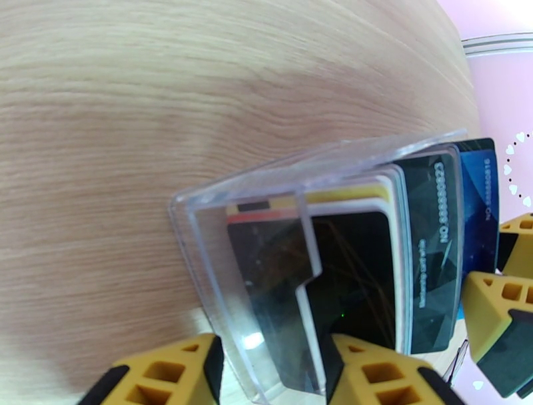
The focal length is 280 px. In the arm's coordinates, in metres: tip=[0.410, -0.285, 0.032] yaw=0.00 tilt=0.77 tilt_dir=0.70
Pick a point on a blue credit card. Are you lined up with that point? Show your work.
Blue credit card: at (478, 155)
Going straight down, the gripper lands at: (244, 326)
Offset right in the image ≈ 0.066 m
Offset up in the image ≈ 0.070 m
Image right, in the arm's axes = (cos(yaw), sin(yaw)) = (cos(0.00), sin(0.00)) = (1.000, 0.000)
Image up, in the arm's axes = (-sin(yaw), cos(yaw)) = (0.000, 1.000)
Move = offset right × image right + offset up × image up = 0.066 × (1.000, 0.000) + 0.070 × (0.000, 1.000) = (0.066, 0.070) m
Goal = tip + move = (0.410, -0.285) + (0.066, 0.070) = (0.476, -0.215) m
Distance to move = √(0.066² + 0.070²) = 0.096 m
Lined up (within 0.02 m)? 0.096 ≥ 0.02, so no
